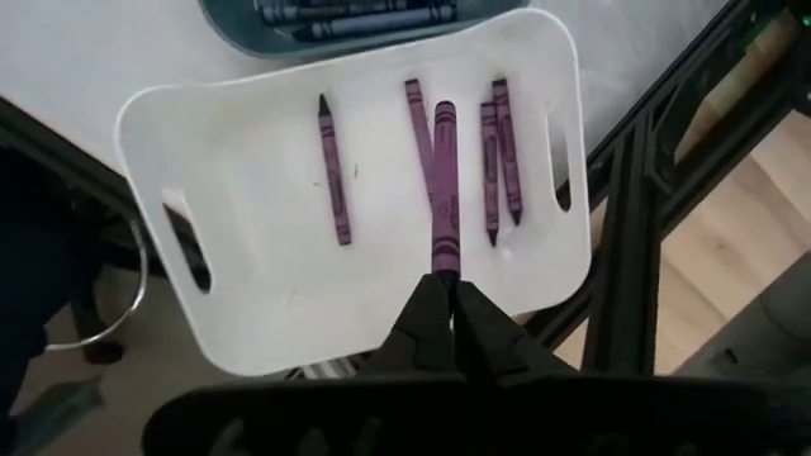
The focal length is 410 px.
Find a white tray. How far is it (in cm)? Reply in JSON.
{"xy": [218, 141], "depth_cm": 23.6}
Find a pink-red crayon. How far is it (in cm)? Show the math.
Location: (488, 108)
Endpoints: (488, 103), (493, 246)
Apparent size = √((493 − 488)² + (246 − 103)²) = 143 px
Actual size ≈ 9.0 cm
Distance from the camera = focal length × actual size ÷ apparent size = 410 × 9.0 ÷ 143 = 25.8 cm
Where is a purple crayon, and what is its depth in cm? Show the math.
Location: (325, 115)
Endpoints: (321, 95), (345, 244)
Apparent size = √((345 − 321)² + (244 − 95)²) = 151 px
Actual size ≈ 9.0 cm
Distance from the camera = focal length × actual size ÷ apparent size = 410 × 9.0 ÷ 151 = 24.4 cm
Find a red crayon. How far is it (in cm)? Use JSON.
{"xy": [412, 84], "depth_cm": 23.5}
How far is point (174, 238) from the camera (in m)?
0.186
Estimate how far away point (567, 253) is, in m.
0.220
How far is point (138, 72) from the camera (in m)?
0.224
